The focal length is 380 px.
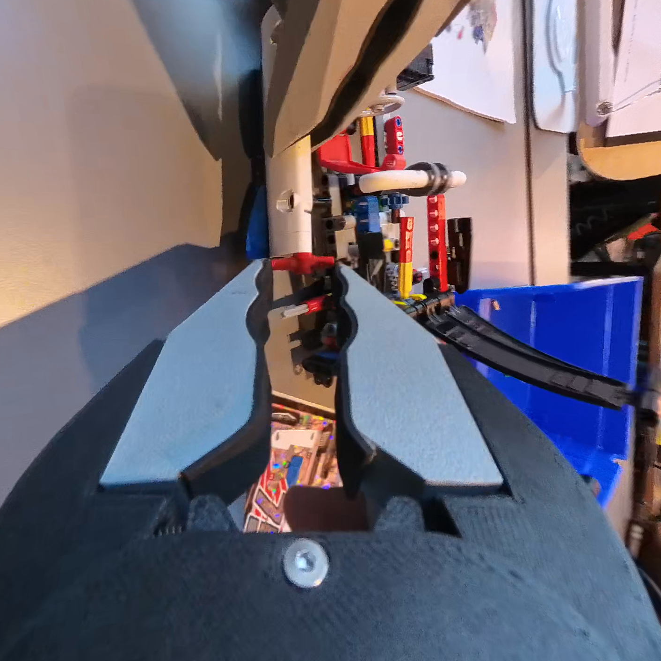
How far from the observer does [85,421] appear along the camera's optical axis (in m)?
0.072

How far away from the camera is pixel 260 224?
0.522 feet

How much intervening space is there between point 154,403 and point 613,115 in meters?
0.495

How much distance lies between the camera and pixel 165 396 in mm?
78

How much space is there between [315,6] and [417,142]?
0.692 ft

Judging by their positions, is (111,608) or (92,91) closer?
(111,608)

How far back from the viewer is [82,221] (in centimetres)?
13.0

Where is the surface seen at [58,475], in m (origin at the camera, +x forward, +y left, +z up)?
(0.063, 0.047, -0.024)

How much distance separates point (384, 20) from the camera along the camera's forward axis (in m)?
0.116

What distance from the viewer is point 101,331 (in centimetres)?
14.0

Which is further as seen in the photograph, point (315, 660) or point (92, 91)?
point (92, 91)

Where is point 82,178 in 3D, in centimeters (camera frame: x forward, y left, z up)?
(12.8, 9.2, 5.7)

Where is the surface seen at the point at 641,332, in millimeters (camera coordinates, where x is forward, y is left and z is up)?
(1609, -1223, 8)

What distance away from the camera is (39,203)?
0.119m

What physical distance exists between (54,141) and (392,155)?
16.4 cm

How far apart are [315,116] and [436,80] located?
223 millimetres

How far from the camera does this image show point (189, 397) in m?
0.078

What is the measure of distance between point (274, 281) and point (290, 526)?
0.444 ft

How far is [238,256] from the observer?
0.592 feet

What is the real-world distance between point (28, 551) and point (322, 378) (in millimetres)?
153
